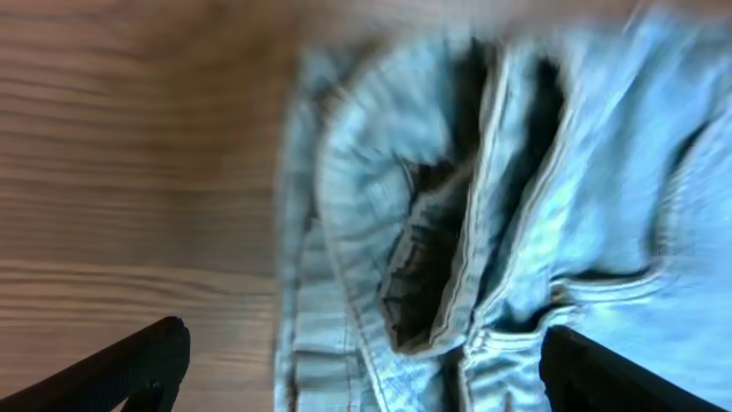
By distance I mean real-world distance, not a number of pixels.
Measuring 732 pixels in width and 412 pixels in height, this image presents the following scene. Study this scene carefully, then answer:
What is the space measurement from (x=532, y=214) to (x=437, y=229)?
0.044 m

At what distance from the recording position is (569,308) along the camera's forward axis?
0.202m

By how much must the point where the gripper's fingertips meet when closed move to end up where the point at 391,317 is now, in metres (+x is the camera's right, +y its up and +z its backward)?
(0.014, -0.023, -0.097)

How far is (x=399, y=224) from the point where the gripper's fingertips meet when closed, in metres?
0.090

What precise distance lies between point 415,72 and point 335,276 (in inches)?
4.02

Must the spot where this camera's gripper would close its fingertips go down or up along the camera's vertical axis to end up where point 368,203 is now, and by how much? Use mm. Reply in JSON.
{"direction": "up", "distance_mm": 36}

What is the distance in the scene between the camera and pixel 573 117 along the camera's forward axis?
0.534 feet

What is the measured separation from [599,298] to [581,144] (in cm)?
9.1

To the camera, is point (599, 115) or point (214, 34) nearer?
point (214, 34)

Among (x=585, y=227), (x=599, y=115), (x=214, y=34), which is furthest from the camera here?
(x=585, y=227)

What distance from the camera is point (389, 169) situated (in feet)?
0.561

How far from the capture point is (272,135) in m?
0.162

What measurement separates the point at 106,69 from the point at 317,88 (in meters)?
0.083

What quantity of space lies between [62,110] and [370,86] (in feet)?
0.414

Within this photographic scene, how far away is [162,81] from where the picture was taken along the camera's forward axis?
5.89 inches

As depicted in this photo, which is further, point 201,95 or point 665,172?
point 665,172

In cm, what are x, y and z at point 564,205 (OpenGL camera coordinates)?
(9.6, 0.1, -18.0)

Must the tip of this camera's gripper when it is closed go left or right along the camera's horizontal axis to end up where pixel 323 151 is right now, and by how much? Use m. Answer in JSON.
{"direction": "left", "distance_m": 0.018}

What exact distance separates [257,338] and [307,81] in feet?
0.440

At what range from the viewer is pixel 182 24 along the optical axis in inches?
5.64

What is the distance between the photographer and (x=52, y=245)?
170 mm

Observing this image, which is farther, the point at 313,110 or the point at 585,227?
the point at 585,227

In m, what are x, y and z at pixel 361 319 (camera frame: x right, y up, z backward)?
(-0.003, -0.058, -0.192)

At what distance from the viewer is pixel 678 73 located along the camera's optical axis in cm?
16.9

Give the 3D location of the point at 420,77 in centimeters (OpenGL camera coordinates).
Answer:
(2.3, 5.5, -15.8)

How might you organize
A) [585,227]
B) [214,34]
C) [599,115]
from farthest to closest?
[585,227]
[599,115]
[214,34]

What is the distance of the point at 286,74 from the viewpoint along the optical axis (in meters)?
0.153
